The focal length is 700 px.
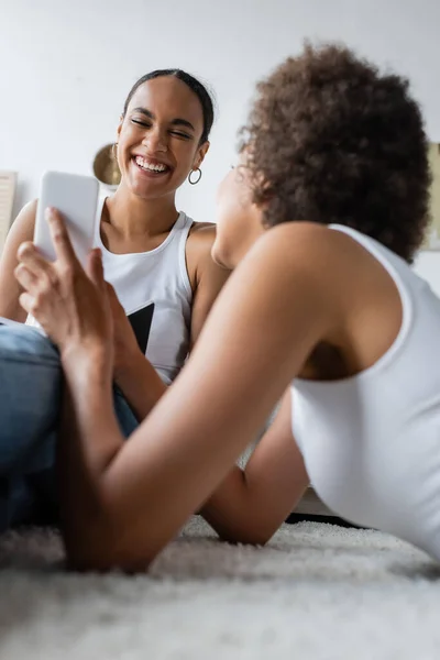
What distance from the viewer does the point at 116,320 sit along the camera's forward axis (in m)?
0.78

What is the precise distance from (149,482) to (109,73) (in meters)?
2.86

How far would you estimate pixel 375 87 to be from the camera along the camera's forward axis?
2.31ft

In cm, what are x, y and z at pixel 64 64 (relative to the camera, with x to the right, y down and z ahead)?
(-69, -118, 311)

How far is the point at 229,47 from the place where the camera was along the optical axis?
9.97ft

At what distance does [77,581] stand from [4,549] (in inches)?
6.7

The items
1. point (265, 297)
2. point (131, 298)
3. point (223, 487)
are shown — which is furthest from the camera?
point (131, 298)

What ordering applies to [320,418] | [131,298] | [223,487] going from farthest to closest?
[131,298], [223,487], [320,418]

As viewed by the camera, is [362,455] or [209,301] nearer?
[362,455]

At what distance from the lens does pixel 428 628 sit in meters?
0.46

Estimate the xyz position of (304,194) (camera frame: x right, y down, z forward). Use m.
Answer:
(0.08, -0.13, 0.69)

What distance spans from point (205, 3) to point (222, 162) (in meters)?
0.73

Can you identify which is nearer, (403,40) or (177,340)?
(177,340)

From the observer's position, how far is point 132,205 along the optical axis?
1.43 m

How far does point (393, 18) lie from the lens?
2.98m

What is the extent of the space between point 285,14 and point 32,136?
1231 millimetres

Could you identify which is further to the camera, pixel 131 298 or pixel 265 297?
pixel 131 298

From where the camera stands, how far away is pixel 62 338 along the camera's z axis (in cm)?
67

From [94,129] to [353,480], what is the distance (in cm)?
271

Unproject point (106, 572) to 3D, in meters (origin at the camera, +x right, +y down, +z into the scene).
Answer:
(-0.09, 0.20, 0.58)

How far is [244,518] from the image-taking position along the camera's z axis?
35.2 inches

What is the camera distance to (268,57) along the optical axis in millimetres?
3029

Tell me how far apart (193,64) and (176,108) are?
1.73m
